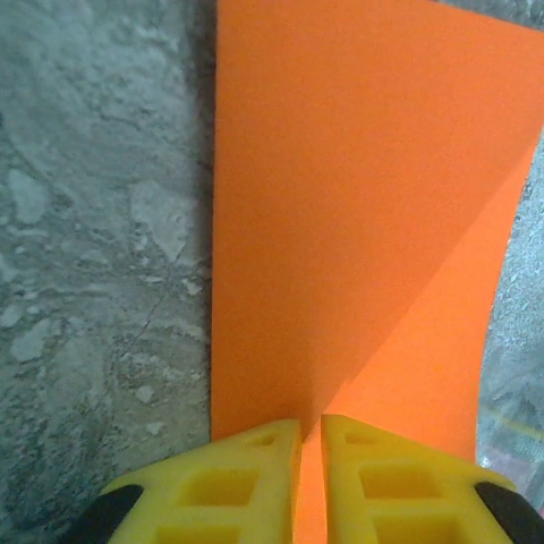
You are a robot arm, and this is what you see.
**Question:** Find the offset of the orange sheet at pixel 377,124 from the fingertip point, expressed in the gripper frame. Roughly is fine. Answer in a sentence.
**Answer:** Measured from the fingertips in the gripper frame, the orange sheet at pixel 377,124 lies 1 centimeter right, 6 centimeters up and 1 centimeter forward.

